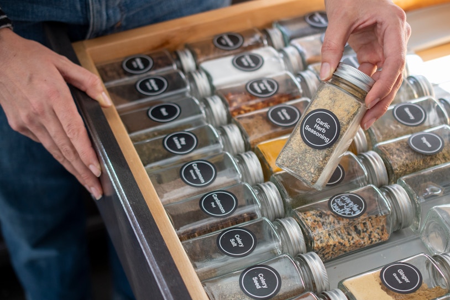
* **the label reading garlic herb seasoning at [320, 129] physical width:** 0.038 meters
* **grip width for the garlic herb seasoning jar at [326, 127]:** 0.051 meters
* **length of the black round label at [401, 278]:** 0.039 meters
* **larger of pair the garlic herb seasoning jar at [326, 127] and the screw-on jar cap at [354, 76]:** the garlic herb seasoning jar
